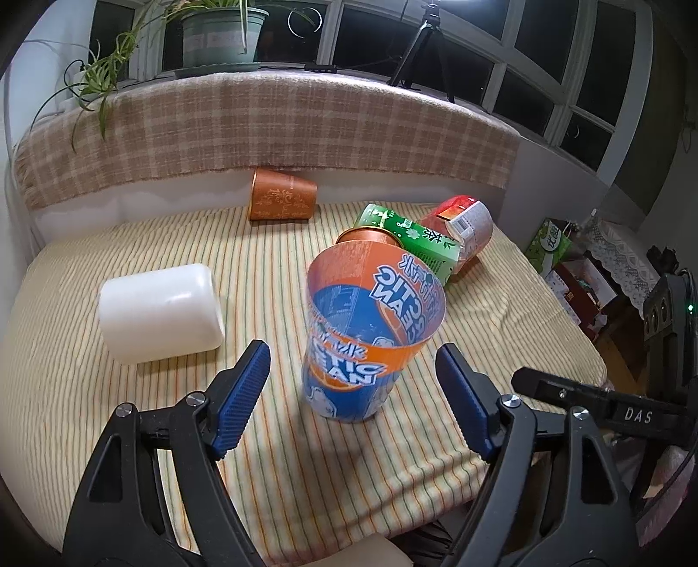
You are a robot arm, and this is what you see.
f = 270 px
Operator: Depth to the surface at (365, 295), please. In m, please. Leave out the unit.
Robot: 0.156
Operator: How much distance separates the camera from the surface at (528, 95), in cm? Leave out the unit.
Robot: 107.0
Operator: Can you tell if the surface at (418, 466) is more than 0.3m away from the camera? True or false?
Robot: false
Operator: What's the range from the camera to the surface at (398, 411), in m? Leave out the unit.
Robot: 0.196
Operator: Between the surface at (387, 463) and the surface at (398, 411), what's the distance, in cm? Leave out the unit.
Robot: 4.6
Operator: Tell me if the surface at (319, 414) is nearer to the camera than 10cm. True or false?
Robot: false
